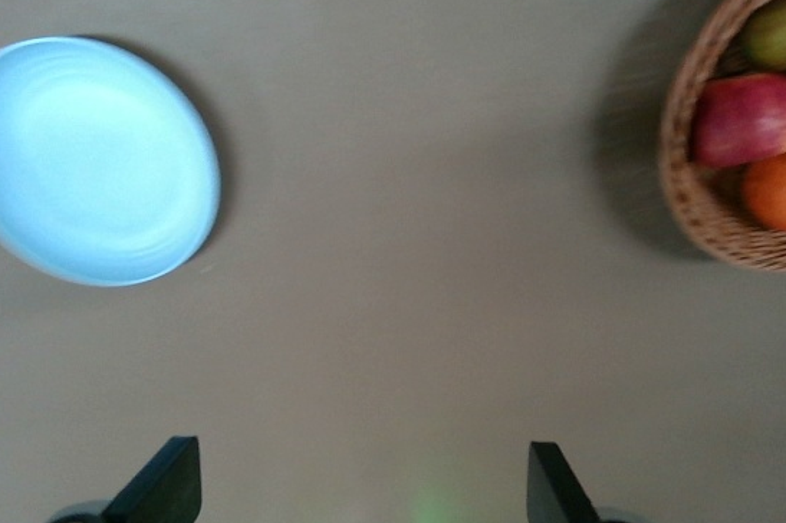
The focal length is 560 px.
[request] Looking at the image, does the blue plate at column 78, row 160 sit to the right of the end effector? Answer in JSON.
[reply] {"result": false}
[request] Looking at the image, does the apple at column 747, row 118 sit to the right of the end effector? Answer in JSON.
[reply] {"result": true}
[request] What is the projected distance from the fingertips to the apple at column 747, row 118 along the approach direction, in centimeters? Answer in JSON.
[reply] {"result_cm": 21.9}
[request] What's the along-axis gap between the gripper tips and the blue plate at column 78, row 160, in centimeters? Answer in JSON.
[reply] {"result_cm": 29.2}
